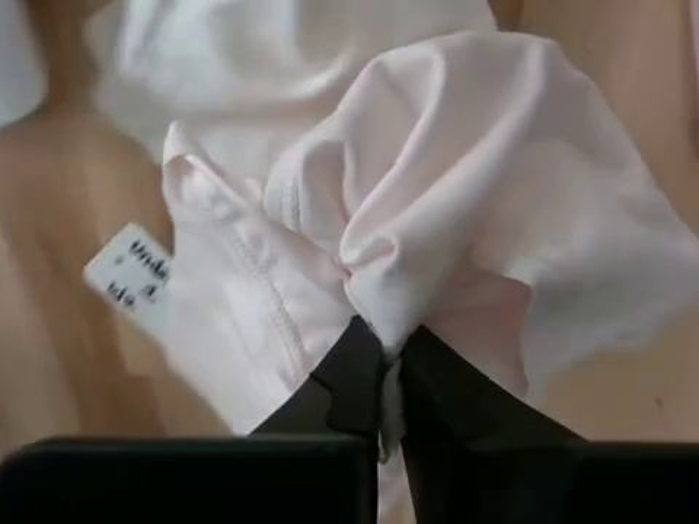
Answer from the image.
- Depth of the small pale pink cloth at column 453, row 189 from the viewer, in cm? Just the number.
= 8.6
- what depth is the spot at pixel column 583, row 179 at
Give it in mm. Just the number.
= 98
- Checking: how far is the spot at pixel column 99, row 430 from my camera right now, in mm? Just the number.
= 221
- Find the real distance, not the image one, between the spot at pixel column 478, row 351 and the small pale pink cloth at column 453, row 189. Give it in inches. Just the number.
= 1.5
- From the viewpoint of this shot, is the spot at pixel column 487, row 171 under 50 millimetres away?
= No.
